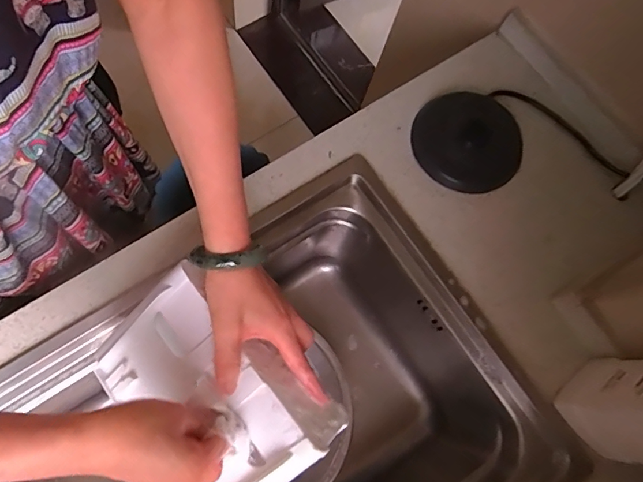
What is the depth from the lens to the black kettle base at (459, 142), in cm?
58.4
